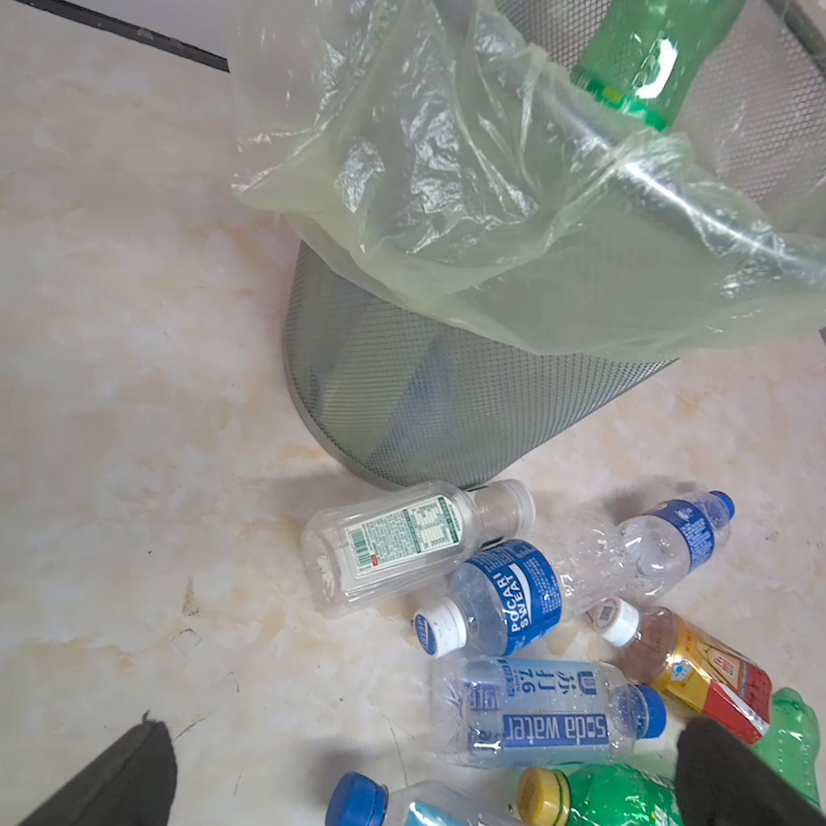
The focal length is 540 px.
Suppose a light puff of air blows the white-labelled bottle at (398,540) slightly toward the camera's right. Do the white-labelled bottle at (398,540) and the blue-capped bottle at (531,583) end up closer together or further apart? Closer together
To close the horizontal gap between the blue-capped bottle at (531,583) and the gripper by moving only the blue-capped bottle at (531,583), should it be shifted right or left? Left
